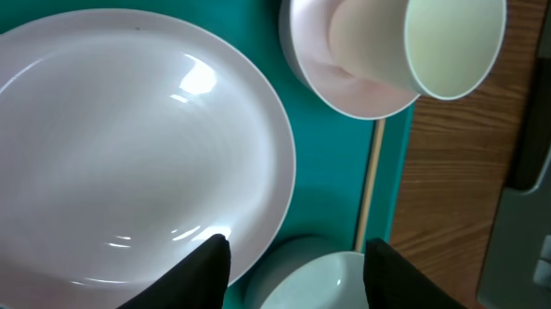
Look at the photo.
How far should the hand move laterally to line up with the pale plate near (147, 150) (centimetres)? 9 left
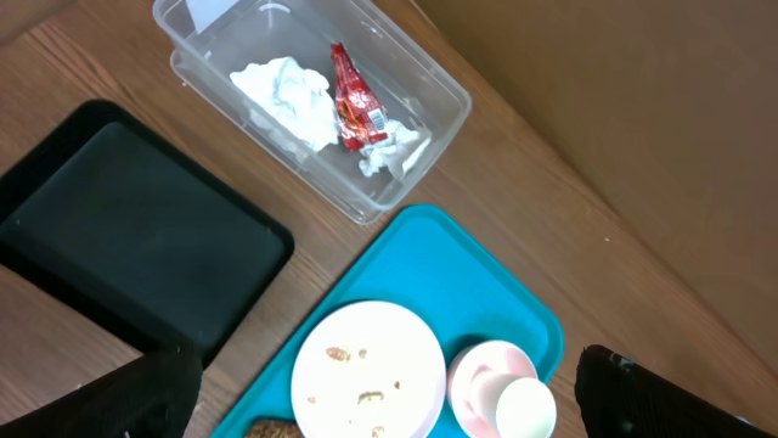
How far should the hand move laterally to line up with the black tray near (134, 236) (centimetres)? 28 left
